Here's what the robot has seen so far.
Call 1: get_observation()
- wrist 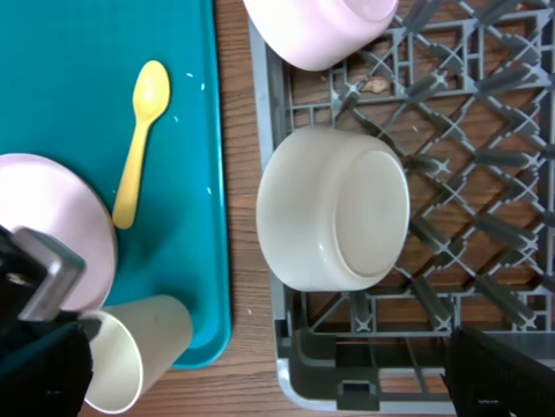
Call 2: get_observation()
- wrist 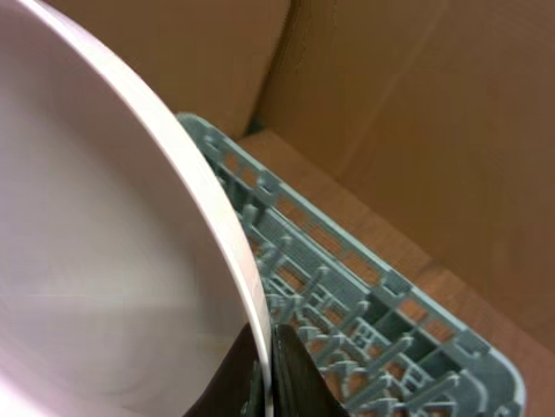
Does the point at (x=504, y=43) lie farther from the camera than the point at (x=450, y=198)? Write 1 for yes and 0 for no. 0
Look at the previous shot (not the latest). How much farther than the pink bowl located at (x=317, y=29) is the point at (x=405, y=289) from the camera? 119 mm, approximately.
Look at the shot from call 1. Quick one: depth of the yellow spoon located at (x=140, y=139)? Depth: 341 mm.
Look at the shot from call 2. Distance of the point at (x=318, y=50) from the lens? Close to 575 mm.
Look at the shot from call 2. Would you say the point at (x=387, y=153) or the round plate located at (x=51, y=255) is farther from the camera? The point at (x=387, y=153) lies farther out.
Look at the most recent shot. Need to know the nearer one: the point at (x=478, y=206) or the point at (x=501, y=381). That would be the point at (x=501, y=381).
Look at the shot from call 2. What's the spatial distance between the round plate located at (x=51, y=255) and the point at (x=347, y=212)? ~510 mm
